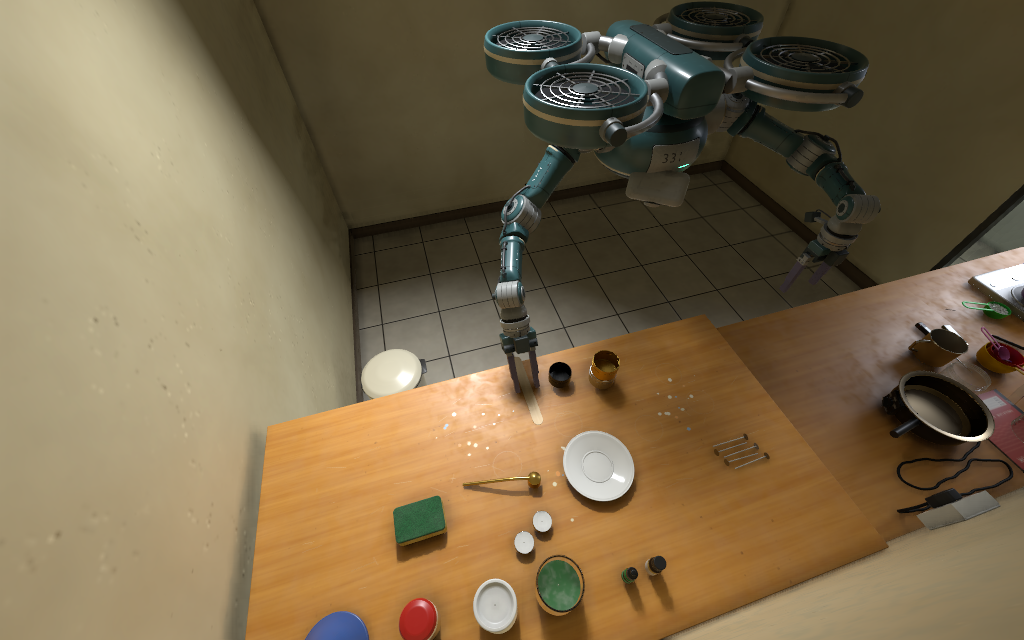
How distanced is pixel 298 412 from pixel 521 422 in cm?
72.2

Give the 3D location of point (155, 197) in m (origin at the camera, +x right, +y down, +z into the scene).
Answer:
(-0.695, -0.239, 0.773)

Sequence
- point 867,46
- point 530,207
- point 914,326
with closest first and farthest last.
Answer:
1. point 530,207
2. point 914,326
3. point 867,46

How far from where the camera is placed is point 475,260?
102.82 inches

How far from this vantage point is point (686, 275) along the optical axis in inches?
98.06

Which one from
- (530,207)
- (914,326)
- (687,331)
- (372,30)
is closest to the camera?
(530,207)

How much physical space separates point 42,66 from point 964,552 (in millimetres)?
1361

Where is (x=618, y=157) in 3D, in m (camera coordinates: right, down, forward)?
(0.258, -0.394, 0.960)

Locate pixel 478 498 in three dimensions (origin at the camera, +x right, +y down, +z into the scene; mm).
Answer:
(-69, 370, 821)

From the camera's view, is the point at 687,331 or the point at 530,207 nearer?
the point at 530,207

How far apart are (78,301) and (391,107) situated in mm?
2043

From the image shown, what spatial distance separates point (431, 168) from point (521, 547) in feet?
7.74

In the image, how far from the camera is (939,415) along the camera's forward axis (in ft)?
3.46

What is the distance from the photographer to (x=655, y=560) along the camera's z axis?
0.69 metres

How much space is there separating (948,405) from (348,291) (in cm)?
246.4

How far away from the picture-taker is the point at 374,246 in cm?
271.8

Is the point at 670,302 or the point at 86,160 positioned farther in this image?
the point at 670,302

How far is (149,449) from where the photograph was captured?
616 millimetres

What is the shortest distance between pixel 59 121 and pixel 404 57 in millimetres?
1828

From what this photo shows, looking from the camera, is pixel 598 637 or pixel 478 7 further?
pixel 478 7

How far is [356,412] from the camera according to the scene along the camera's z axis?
0.95 meters

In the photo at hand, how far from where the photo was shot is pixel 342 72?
6.698 ft

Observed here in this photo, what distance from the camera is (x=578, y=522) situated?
0.79m
